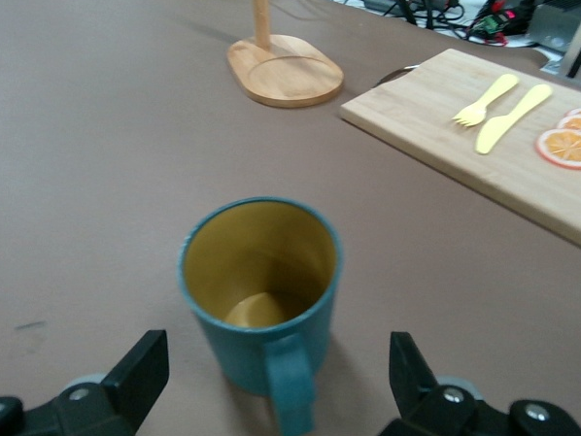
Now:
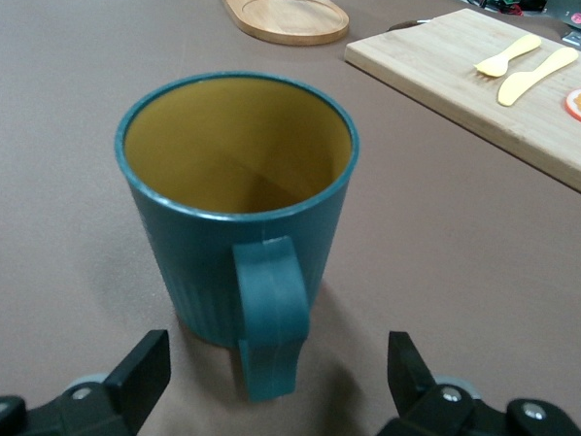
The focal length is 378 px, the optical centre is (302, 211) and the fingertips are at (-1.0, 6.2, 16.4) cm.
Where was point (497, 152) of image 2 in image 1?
[478, 198]
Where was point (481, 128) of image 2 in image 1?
[462, 177]
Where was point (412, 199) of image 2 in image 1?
[402, 252]
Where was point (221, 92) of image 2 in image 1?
[242, 213]
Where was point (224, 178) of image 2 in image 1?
[249, 265]
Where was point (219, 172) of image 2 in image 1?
[244, 262]
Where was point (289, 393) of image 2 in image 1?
[308, 432]
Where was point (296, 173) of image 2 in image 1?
[303, 260]
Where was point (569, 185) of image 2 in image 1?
[541, 225]
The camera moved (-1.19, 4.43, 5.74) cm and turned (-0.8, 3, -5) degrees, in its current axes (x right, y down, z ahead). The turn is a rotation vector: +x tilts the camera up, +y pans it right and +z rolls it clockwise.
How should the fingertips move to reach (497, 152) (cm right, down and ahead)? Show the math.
Same point in image 1: (478, 198)
Lens distortion: small
With the camera's turn undone = (478, 198) rotated by (0.8, -3, 5) degrees = (455, 207)
Disparity in y = 207 - 152 = 55 px
Pixels from centre = 207 - 211 = -4 px
Depth = (focal length × move down - pixels from centre × move ahead) / disparity = (378 × 4.43 - (-4) × 5.74) / 55 = (1674.54 - (-22.96)) / 55 = 1697.5 / 55 = 30.9 cm
Right of the camera ≈ 16.1 cm
Down from the camera ≈ -4.8 cm
Offset = (right, down, depth) - fingertips = (16.1, -4.8, 30.9) - (-1.0, 6.2, 16.4) = (17.1, -11.0, 14.5) cm
If I closed now, would that point be between the fingertips? no
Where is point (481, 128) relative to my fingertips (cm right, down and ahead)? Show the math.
Same point in image 1: (462, 177)
Lens distortion: small
With the camera's turn undone = (462, 177) rotated by (0.8, -3, 5) degrees = (442, 185)
Disparity in y = 185 - 128 = 57 px
Pixels from centre = 185 - 211 = -26 px
Depth = (focal length × move down - pixels from centre × move ahead) / disparity = (378 × 4.43 - (-26) × 5.74) / 57 = (1674.54 - (-149.24)) / 57 = 1823.78 / 57 = 32.0 cm
Right of the camera ≈ 15.3 cm
Down from the camera ≈ -7.0 cm
Offset = (right, down, depth) - fingertips = (15.3, -7.0, 32.0) - (-1.0, 6.2, 16.4) = (16.3, -13.2, 15.6) cm
If I closed now, would that point be between the fingertips? no
